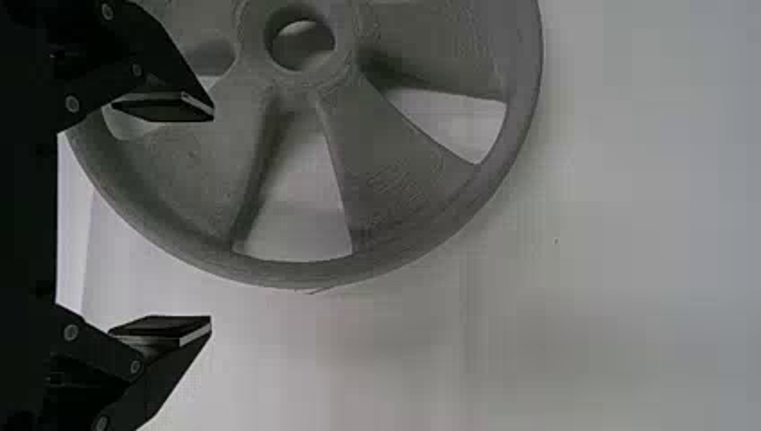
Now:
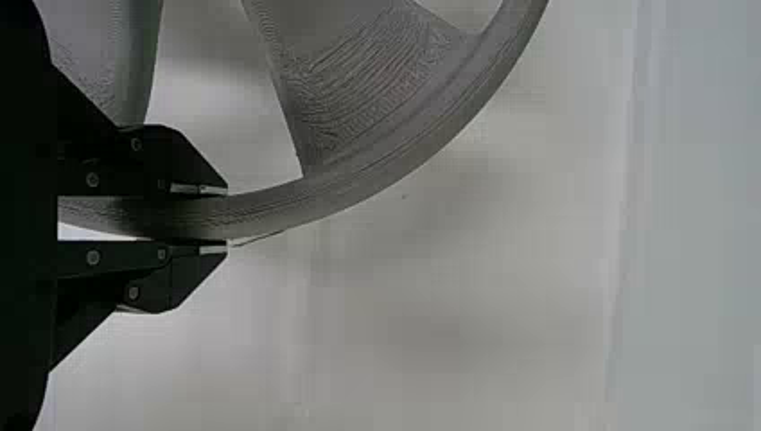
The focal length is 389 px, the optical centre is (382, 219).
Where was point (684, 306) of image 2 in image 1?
out of view
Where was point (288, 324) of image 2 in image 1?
[438, 400]
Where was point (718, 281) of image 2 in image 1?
out of view
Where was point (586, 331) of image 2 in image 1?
out of view
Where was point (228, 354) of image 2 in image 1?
out of view
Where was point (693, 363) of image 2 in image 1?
out of view
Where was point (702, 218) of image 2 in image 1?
out of view
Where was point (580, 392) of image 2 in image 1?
out of view
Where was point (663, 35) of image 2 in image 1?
out of view
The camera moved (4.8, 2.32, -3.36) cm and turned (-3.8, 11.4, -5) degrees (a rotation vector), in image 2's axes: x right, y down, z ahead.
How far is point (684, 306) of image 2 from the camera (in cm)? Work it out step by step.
Same point in image 1: out of view, so can't triangulate
Estimated depth ≈ 37.8 cm
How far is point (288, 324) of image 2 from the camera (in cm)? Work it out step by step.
Same point in image 1: (438, 400)
Lens distortion: small
Corrected for the turn = (438, 400) rotated by (3.8, -11.4, 5) degrees = (345, 369)
Shift in x = 345 − 288 = 57 px
Pixels from centre = 345 − 382 = -37 px
Depth = (focal length × move right − pixels from centre × move ahead) ÷ shift = (389 × 4.8 − (-37) × (-3.36)) ÷ 57 = (1867.2 − 124.32) ÷ 57 = 1742.88 ÷ 57 = 30.6 cm
